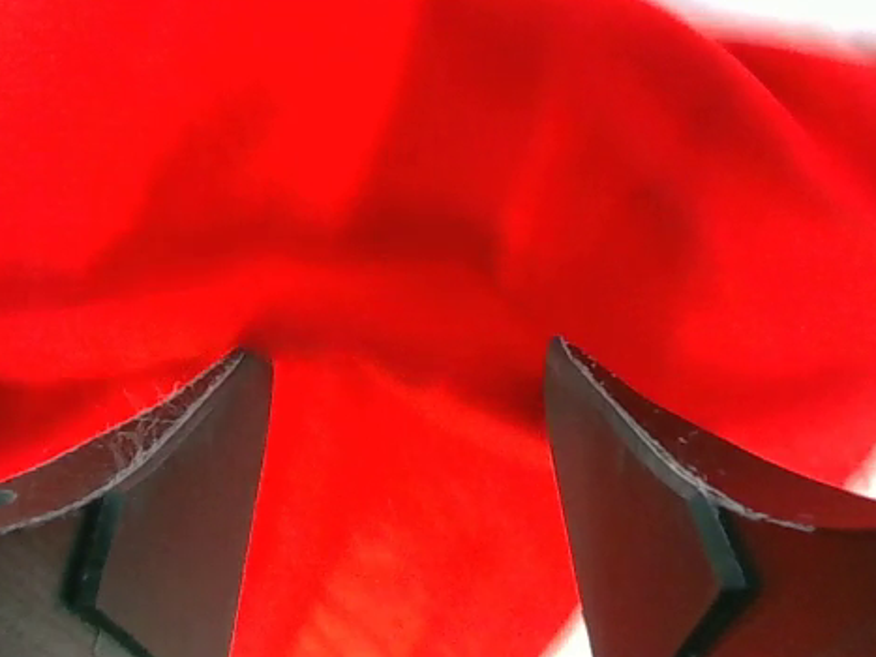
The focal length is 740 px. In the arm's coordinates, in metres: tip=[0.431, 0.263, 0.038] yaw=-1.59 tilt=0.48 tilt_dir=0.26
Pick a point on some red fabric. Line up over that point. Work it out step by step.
Red fabric: pixel (312, 126)
Spot straight below the gripper: (417, 318)
Error right in the picture ≈ -0.022 m
Error up in the picture ≈ 0.044 m
Picture right, in the arm's axes = (cos(yaw), sin(yaw)) = (cos(-1.59), sin(-1.59)) = (-0.019, -1.000)
Picture up, in the arm's axes = (-sin(yaw), cos(yaw)) = (1.000, -0.019)
Move = error right × picture right + error up × picture up = -0.022 × (-0.019, -1.000) + 0.044 × (1.000, -0.019) = (0.044, 0.021) m
New position = tip + move = (0.431, 0.263) + (0.044, 0.021) = (0.475, 0.284) m
Distance to move = √(0.044² + 0.021²) = 0.049 m
Already lined up (within 0.02 m)? 0.049 ≥ 0.02, so no
